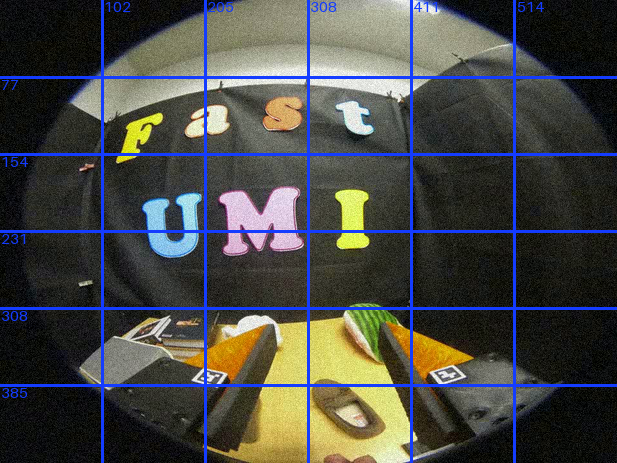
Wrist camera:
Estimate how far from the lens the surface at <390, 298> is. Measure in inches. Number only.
40.6
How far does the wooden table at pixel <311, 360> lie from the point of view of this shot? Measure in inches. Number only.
20.3
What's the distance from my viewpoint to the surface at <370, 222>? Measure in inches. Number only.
40.4
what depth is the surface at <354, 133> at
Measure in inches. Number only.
40.5
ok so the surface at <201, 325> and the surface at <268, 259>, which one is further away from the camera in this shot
surface at <268, 259>
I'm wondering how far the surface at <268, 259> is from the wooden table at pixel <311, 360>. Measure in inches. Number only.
21.3
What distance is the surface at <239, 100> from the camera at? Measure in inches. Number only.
35.6
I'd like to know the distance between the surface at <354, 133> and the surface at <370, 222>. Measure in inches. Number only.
22.6
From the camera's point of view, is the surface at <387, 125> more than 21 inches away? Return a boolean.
true
